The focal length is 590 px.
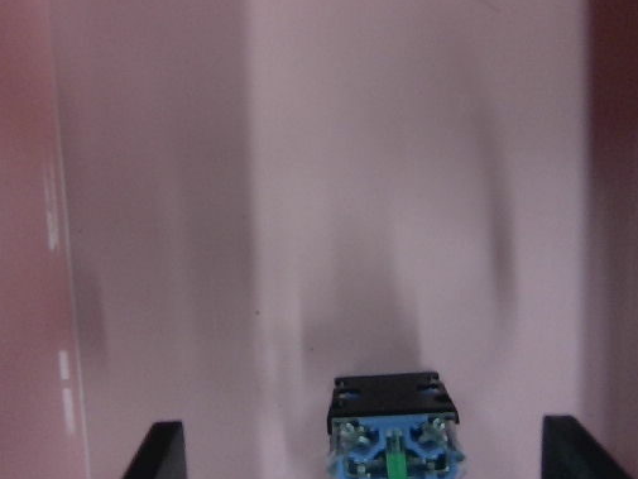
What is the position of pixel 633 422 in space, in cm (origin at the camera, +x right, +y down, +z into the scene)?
(9.5, 5.6, 18.0)

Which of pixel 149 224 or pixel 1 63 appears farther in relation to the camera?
pixel 149 224

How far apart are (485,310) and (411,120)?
0.061m

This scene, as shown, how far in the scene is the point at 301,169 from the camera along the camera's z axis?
6.83 inches

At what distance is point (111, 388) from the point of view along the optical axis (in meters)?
0.184

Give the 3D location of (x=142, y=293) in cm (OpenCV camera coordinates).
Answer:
(-5.4, 1.7, 18.0)

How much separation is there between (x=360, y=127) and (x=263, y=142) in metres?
0.029

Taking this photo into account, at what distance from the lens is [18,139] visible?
0.518ft

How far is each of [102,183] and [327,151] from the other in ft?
0.224

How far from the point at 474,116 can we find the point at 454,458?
0.308ft

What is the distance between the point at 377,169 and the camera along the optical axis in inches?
6.80

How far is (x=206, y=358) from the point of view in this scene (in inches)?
7.18

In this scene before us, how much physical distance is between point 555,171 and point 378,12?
69mm

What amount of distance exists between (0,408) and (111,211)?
0.200 feet

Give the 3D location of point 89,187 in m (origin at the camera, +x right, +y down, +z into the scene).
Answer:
(-0.069, -0.016, 0.176)

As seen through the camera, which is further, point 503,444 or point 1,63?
point 503,444

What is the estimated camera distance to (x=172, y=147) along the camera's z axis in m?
0.173

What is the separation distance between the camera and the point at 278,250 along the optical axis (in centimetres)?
17.7

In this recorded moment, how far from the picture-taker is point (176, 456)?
0.456ft

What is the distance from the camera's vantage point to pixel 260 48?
0.169 metres

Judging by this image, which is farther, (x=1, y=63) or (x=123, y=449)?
(x=123, y=449)
